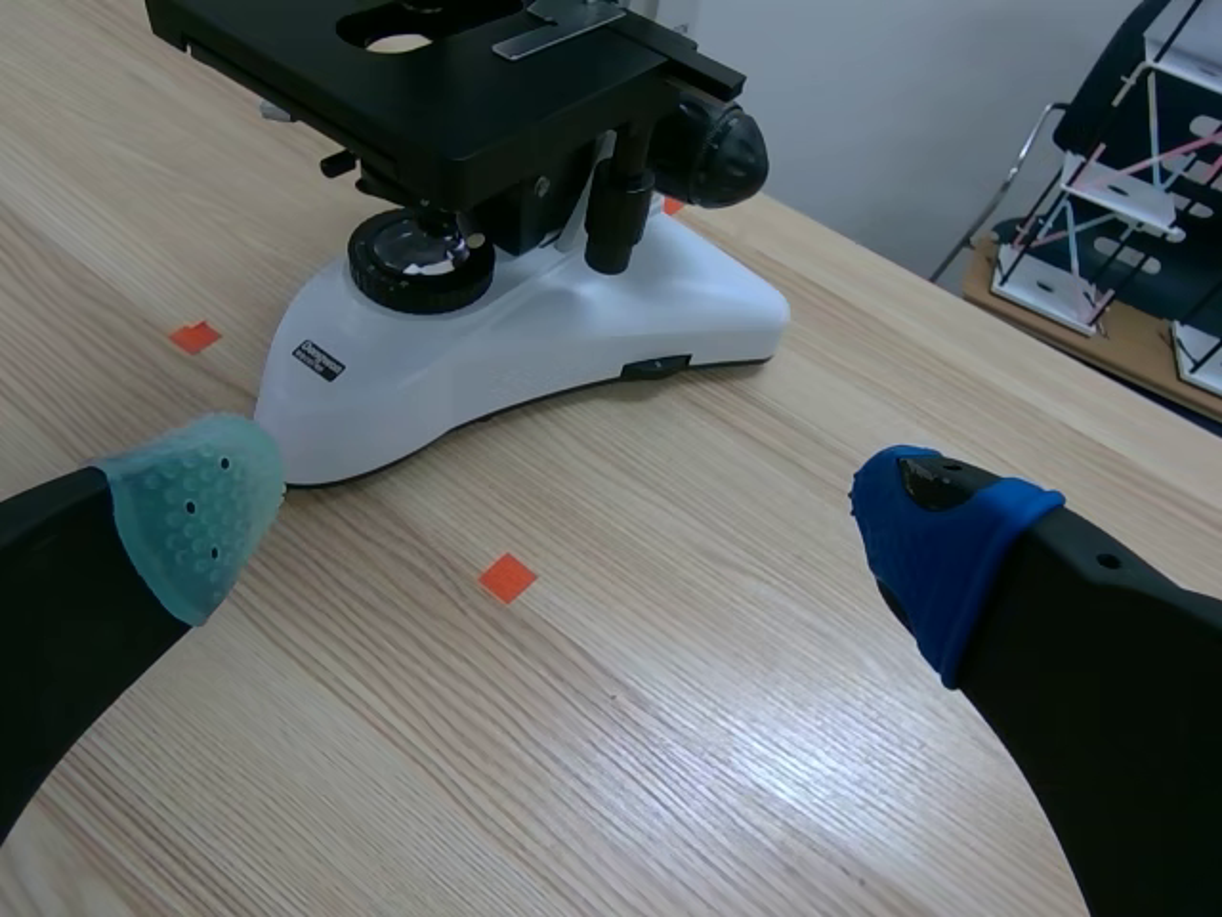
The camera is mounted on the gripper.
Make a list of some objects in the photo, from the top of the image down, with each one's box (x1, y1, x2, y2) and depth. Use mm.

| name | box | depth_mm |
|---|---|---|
| white and black microscope | [147, 0, 789, 485] | 371 |
| orange square sticker | [170, 321, 221, 355] | 393 |
| orange square sticker | [479, 554, 537, 604] | 344 |

